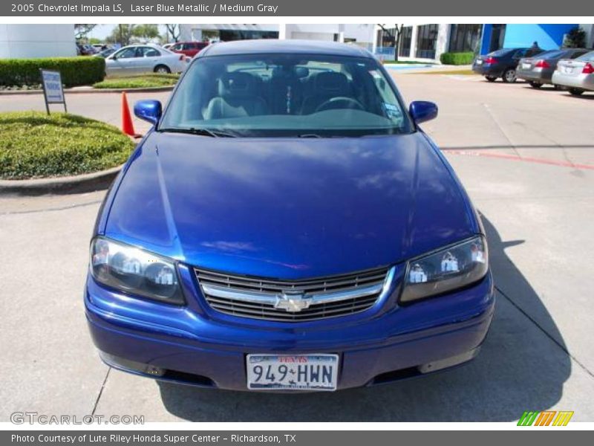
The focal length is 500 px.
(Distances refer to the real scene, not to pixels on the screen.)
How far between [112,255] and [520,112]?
41.3 ft

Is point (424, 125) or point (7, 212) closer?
point (7, 212)

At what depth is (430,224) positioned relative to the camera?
2.33 meters

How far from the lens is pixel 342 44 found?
4.33 m

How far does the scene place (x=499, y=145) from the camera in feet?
28.5

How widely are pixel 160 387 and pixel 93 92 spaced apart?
51.1ft

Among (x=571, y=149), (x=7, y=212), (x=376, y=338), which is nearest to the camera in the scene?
(x=376, y=338)

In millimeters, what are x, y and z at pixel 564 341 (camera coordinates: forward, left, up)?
(3094, -1654, -732)

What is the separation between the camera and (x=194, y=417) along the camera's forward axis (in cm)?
246

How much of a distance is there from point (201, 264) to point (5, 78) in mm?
18278

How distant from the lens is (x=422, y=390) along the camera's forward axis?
8.72 ft

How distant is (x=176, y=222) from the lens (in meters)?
2.25

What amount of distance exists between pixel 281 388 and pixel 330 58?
104 inches

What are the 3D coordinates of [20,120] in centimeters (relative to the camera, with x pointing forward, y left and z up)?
(747, 413, 154)

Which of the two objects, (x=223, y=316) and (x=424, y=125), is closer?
(x=223, y=316)

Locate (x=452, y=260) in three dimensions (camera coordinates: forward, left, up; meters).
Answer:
(2.27, -0.70, -0.17)

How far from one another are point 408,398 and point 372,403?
20 cm

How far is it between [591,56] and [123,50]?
17906 millimetres

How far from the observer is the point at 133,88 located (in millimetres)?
16016

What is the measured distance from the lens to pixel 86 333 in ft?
10.1

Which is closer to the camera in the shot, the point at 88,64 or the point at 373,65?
the point at 373,65

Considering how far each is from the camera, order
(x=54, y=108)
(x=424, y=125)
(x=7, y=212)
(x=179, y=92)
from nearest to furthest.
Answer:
(x=179, y=92) < (x=7, y=212) < (x=424, y=125) < (x=54, y=108)

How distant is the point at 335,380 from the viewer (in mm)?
2121
